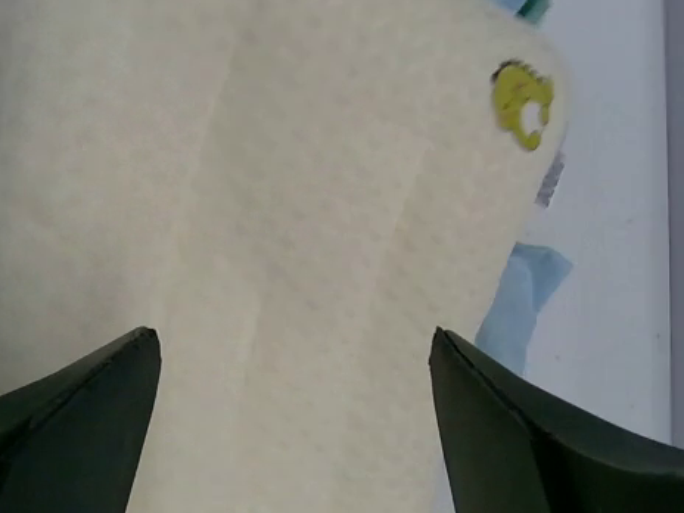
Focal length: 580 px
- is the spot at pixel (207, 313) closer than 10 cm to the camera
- no
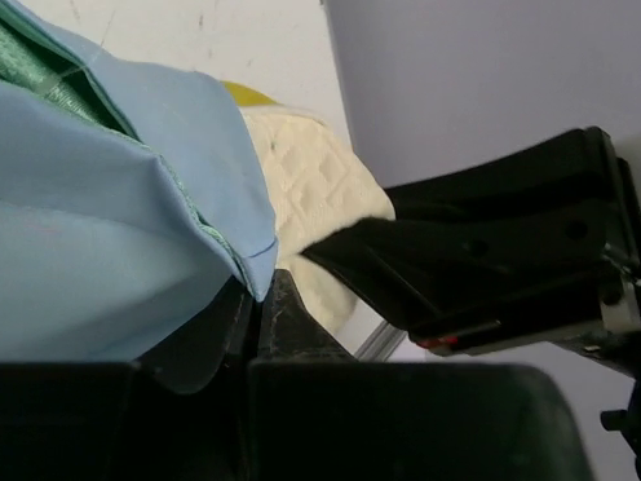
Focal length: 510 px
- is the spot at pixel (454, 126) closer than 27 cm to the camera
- no
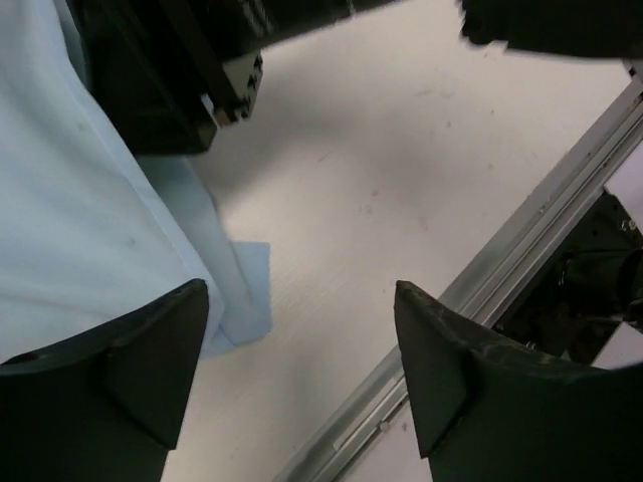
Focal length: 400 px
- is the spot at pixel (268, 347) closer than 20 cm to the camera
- no
